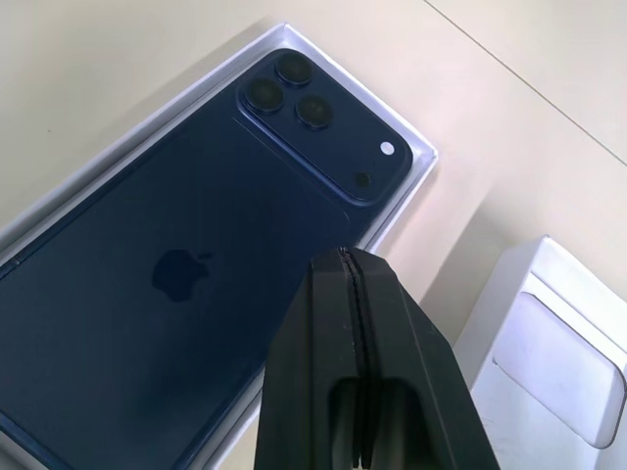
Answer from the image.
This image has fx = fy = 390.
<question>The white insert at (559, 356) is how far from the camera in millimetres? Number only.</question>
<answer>164</answer>
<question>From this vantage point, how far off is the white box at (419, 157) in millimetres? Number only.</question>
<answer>179</answer>
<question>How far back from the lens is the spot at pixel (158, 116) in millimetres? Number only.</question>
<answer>150</answer>
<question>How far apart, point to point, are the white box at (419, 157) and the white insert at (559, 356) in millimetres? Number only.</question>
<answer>106</answer>
